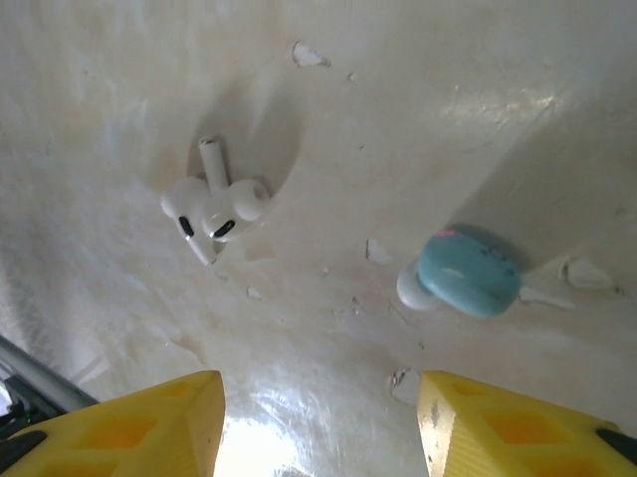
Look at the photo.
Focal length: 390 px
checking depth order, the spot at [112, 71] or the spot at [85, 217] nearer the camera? I'd say the spot at [112, 71].
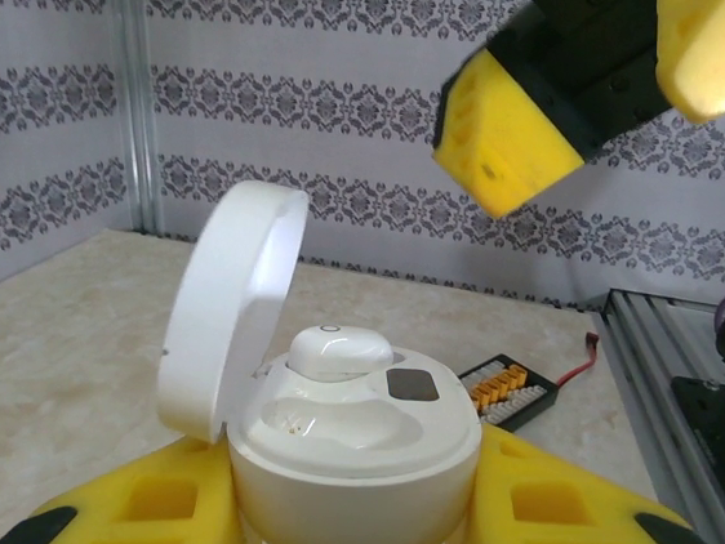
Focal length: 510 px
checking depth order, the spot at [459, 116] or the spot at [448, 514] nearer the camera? I'd say the spot at [448, 514].
